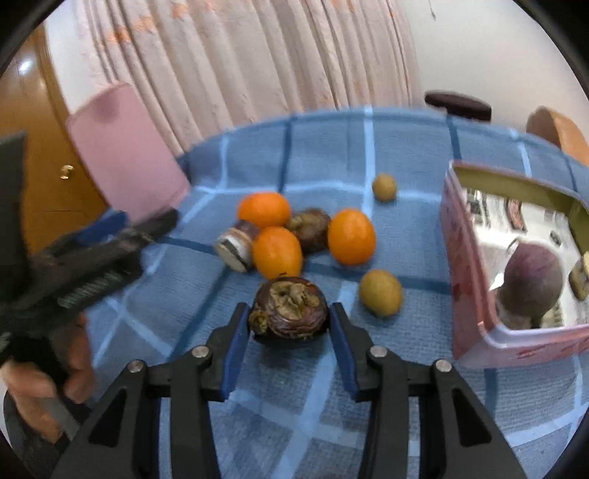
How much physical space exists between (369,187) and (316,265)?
0.358 ft

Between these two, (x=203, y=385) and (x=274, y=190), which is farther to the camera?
(x=274, y=190)

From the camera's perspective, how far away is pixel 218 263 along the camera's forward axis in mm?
198

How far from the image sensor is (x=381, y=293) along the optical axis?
116mm

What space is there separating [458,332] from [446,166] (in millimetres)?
181

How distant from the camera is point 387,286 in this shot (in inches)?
4.57

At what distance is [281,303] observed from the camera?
108 mm

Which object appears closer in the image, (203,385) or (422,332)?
(203,385)

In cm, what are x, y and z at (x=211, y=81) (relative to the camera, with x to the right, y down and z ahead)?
(-32.1, -72.1, 71.5)

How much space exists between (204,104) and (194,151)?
2.181 feet

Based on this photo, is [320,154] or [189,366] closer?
[189,366]

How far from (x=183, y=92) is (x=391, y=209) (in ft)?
3.160

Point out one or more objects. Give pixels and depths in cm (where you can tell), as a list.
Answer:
- purple fruit (531, 282)
- cut stub (237, 244): 16.2 cm
- brown fruit (309, 228): 17.0 cm
- pink tin (468, 265): 9.6 cm
- dark wrinkled fruit (289, 313): 10.4 cm

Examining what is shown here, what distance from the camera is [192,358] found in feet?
0.232

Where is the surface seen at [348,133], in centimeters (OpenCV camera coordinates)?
(7.2, -13.9, 23.3)

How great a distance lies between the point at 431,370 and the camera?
0.205ft

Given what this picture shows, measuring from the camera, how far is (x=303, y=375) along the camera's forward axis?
11.4 cm

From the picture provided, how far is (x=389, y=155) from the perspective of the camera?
0.214 metres
